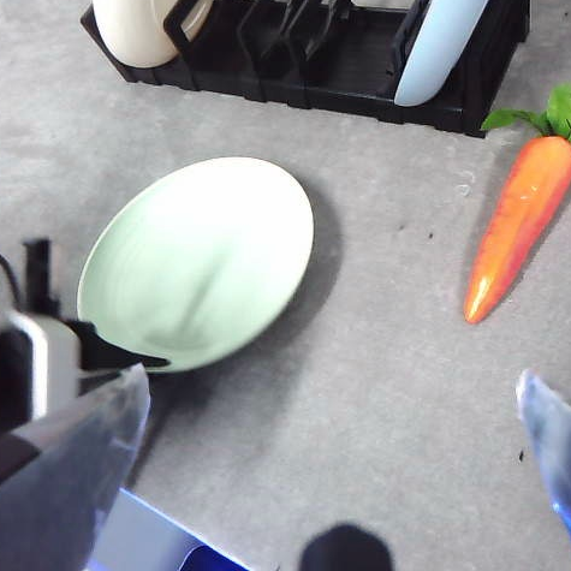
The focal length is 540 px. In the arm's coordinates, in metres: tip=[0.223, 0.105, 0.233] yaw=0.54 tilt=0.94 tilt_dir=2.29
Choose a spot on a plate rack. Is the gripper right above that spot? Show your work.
Plate rack: pixel (340, 66)
Spot straight below the gripper: (421, 516)
Gap right in the picture ≈ -0.042 m
Gap up in the picture ≈ 0.377 m
Picture right, in the arm's axes = (cos(yaw), sin(yaw)) = (cos(0.54), sin(0.54)) = (0.858, 0.514)
Picture up, in the arm's axes = (-sin(yaw), cos(yaw)) = (-0.514, 0.858)
Move = gap right · picture right + gap up · picture up = -0.042 · (0.858, 0.514) + 0.377 · (-0.514, 0.858) = (-0.230, 0.302) m
Target = tip + move = (0.223, 0.105) + (-0.230, 0.302) = (-0.007, 0.407) m
Length of the move = √((-0.230)² + 0.302²) = 0.380 m
Lined up (within 0.02 m)? 0.380 ≥ 0.02, so no
